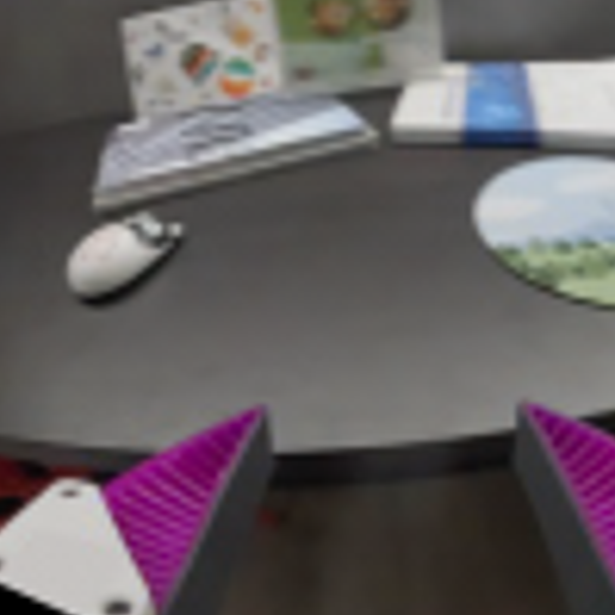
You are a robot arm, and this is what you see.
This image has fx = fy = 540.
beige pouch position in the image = Beige pouch not visible.
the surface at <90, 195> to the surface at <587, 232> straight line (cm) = 50.0
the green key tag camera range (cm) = Can't see any green key tag.
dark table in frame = Yes.
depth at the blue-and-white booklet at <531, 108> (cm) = 53.5
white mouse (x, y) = <121, 257>
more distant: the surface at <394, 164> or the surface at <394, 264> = surface at <394, 164>
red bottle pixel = Not in frame.
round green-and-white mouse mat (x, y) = <605, 232>
